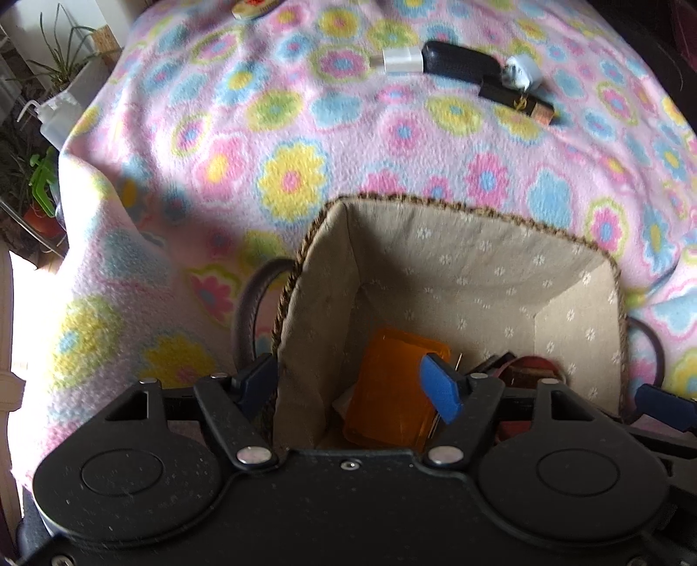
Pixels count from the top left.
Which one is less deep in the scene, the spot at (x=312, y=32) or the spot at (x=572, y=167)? the spot at (x=572, y=167)
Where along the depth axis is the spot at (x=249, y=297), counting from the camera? about 15.2cm
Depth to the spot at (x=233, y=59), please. about 27.5cm
